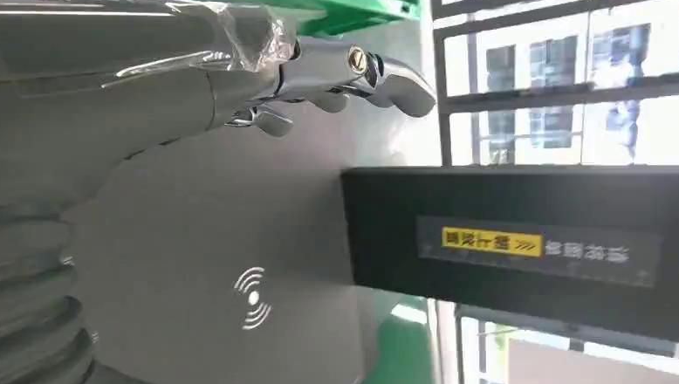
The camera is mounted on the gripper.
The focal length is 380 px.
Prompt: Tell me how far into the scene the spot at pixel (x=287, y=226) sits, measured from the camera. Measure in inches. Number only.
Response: 15.0

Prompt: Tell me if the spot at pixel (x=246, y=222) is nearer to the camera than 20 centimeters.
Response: No.

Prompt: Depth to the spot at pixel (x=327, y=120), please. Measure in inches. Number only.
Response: 17.6

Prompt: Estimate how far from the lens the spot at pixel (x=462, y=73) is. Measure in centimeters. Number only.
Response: 243.1

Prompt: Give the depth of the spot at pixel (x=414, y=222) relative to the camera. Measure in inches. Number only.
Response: 16.5

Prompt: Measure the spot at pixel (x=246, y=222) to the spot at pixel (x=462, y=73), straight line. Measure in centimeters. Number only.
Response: 241.3

